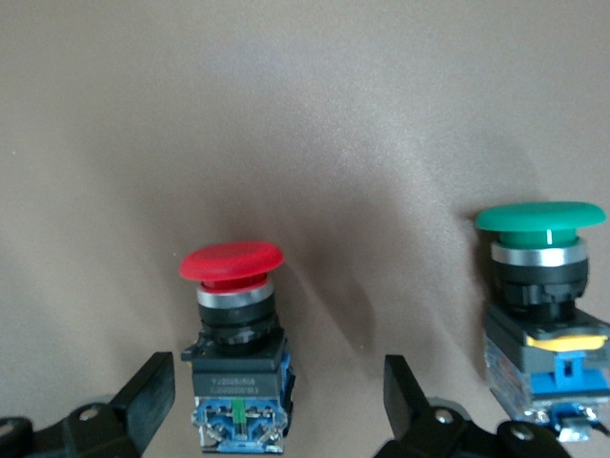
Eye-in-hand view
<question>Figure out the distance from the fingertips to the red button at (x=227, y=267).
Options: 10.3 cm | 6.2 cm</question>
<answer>6.2 cm</answer>
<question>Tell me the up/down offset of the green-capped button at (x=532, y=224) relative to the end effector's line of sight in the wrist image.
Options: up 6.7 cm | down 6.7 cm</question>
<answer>up 6.7 cm</answer>
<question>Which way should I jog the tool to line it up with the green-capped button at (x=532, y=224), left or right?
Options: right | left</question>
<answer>right</answer>
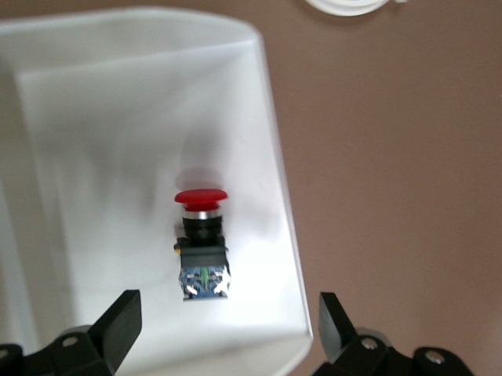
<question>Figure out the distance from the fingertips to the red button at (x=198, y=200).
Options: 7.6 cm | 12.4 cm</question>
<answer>7.6 cm</answer>
